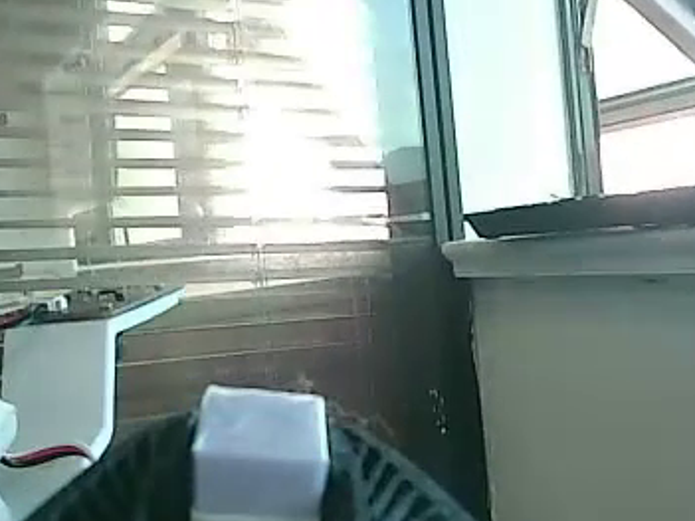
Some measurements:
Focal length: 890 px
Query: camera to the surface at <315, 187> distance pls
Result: ~78.4 centimetres
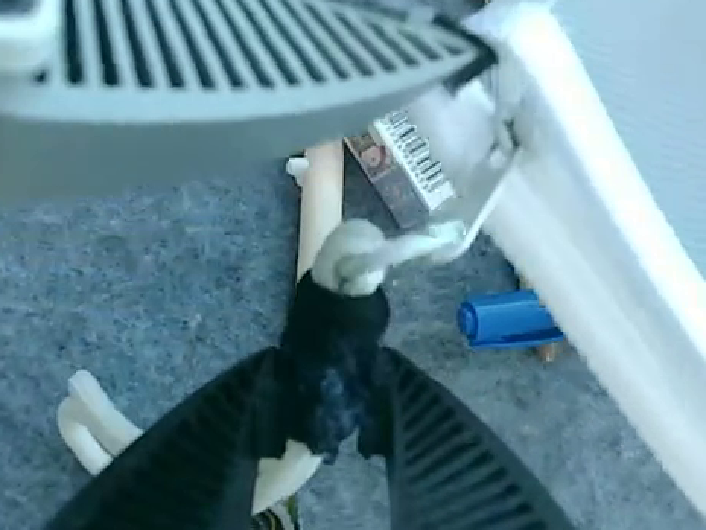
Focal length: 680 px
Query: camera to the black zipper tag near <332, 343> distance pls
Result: ~11.7 centimetres
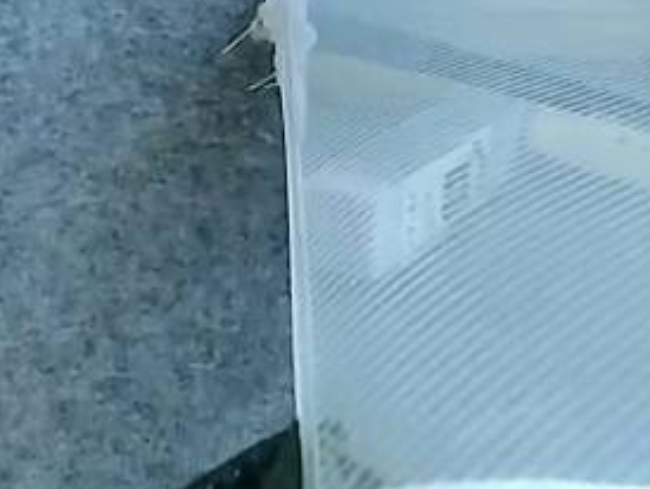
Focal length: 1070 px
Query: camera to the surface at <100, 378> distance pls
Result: ~26.3 centimetres
